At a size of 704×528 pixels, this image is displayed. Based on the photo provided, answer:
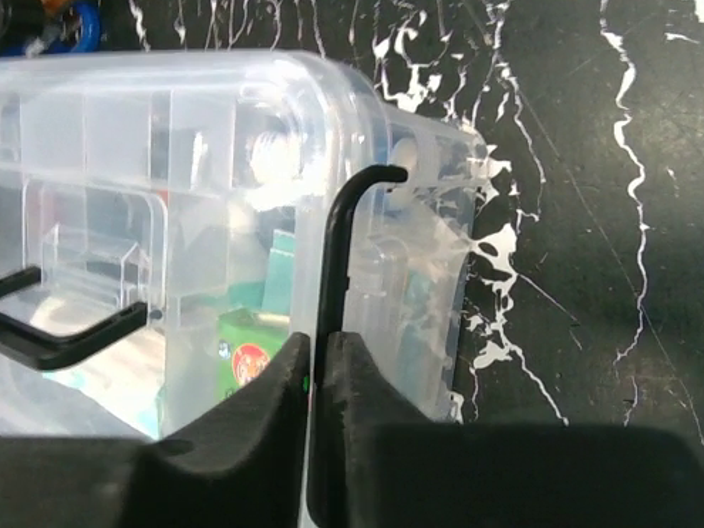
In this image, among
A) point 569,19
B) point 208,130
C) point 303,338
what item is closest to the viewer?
point 303,338

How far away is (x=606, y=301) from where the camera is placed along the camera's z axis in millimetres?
232

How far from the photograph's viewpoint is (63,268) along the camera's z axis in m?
0.218

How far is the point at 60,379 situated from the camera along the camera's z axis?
0.240 m

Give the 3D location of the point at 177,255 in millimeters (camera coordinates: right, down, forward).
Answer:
(-55, -3, 177)

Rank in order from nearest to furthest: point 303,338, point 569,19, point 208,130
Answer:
point 303,338, point 208,130, point 569,19

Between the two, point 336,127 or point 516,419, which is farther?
point 516,419

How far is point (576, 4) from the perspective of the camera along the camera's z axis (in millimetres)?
228

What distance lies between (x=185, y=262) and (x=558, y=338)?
0.161 meters

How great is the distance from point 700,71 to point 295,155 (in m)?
0.161

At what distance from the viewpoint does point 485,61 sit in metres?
0.250

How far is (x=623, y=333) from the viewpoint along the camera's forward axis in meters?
0.230

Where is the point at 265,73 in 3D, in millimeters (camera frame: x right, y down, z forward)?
(-23, -51, 151)

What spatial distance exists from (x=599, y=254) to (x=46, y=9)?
14.80 inches

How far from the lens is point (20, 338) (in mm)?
174

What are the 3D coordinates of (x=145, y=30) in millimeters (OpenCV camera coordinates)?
(-135, -152, 367)

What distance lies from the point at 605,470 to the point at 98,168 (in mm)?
198

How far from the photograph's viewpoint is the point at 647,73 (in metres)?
0.216

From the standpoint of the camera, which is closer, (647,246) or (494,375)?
(647,246)

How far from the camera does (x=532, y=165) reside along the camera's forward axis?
0.798 feet

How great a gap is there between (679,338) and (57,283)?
248 mm

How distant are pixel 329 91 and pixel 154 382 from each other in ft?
0.420
